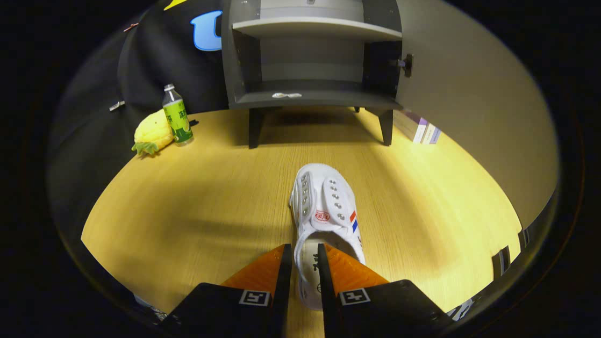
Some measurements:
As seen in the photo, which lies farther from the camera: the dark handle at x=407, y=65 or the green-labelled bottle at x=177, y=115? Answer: green-labelled bottle
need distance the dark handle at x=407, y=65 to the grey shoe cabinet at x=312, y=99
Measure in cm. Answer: 20.7
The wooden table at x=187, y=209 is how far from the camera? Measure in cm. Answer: 25.1
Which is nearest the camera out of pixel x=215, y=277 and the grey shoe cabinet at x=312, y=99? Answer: pixel x=215, y=277
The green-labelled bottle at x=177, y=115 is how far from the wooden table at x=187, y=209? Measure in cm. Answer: 29.5
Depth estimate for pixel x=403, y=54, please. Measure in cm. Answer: 22.3
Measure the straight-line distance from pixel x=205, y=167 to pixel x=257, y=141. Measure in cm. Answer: 13.6
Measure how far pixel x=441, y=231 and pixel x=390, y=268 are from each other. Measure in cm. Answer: 12.2
